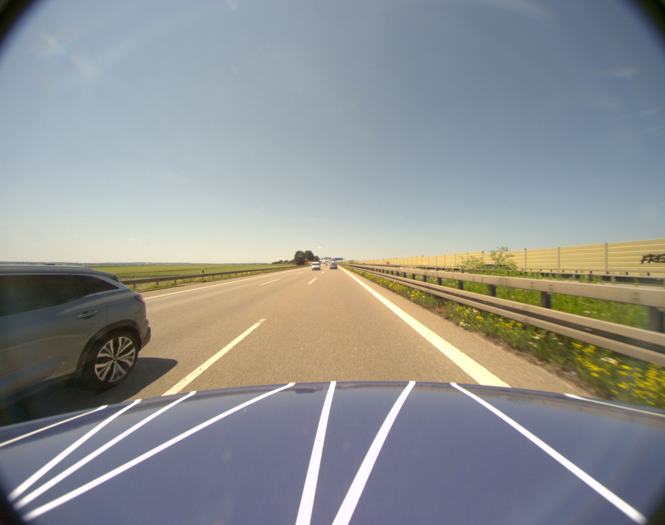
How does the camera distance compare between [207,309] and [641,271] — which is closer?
[207,309]

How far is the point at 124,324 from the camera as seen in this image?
324 centimetres

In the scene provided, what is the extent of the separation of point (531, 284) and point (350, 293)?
7.71 meters

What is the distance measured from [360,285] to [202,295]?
32.0 feet

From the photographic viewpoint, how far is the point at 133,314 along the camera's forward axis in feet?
11.2

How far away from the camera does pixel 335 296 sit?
1140cm

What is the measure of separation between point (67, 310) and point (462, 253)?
5802 centimetres

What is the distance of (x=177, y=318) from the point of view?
7.74 meters

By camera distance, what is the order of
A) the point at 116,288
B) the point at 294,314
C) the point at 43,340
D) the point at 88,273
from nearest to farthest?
1. the point at 43,340
2. the point at 116,288
3. the point at 294,314
4. the point at 88,273

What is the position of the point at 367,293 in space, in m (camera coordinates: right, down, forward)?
(1.77, 1.48, 12.30)

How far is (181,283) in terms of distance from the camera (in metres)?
20.5

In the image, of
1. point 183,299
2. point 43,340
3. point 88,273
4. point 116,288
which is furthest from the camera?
point 88,273

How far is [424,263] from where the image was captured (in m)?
62.7

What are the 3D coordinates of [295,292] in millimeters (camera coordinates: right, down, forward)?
(-2167, 1571, 13392)

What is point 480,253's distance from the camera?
148ft

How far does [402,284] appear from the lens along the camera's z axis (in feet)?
35.4

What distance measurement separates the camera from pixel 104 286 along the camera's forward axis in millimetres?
3245

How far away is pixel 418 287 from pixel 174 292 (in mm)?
15637

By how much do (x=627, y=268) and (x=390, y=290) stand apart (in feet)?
90.4

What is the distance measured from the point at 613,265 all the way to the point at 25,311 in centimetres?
3766

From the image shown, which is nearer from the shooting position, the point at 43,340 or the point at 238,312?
the point at 43,340

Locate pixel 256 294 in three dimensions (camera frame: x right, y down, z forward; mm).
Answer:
(-4258, 1652, 12931)
